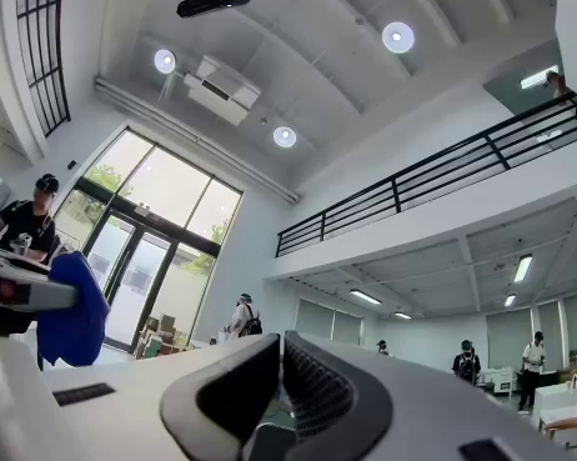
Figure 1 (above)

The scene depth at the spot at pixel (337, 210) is 3.9m.
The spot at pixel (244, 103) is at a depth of 3.8m.
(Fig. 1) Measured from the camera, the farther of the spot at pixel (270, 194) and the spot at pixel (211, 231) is the spot at pixel (270, 194).
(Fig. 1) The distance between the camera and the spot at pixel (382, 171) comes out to 3.3m.
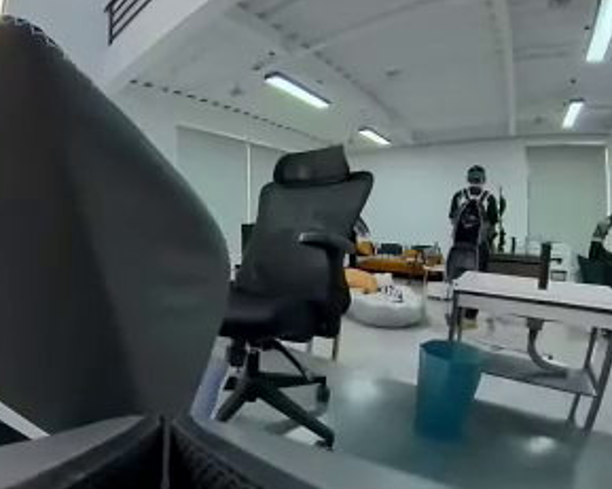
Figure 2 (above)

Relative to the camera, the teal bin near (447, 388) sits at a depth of 1.1m.
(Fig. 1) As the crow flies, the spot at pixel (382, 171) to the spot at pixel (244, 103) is 3.3m.
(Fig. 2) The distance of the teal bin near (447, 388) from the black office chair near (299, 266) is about 0.7m.
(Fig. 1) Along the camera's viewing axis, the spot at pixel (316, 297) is 5.5m out.
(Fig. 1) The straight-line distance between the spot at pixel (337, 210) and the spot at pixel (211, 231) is 3.0m.
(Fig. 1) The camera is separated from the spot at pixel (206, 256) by 4.2m.
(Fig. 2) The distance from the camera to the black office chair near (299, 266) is 1.3m.
